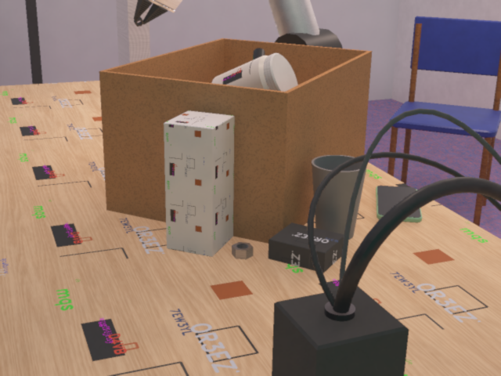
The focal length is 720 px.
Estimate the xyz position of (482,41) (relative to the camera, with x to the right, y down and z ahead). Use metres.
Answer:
(1.026, -0.645, 3.167)

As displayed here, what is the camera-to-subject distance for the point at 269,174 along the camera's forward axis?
98.7 centimetres

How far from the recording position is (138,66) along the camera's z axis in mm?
1138

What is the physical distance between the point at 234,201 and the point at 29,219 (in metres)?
0.321

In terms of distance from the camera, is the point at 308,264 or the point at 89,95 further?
the point at 89,95

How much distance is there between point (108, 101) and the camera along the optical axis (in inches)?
41.97

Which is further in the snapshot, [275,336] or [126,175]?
[126,175]

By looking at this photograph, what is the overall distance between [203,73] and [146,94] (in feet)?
1.053

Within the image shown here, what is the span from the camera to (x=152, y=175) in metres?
1.073

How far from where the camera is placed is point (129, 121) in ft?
3.481

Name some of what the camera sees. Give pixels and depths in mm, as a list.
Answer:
- nut [242, 251]: 968 mm

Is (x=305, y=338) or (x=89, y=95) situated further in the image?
(x=89, y=95)

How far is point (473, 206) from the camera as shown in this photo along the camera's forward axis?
132.85 inches

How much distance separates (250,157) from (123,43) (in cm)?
272.8

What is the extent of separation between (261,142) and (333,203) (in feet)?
0.438

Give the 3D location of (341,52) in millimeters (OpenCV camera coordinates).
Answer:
(165, -246, 1299)

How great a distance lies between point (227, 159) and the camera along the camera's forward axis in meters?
0.978

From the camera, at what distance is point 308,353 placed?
501mm
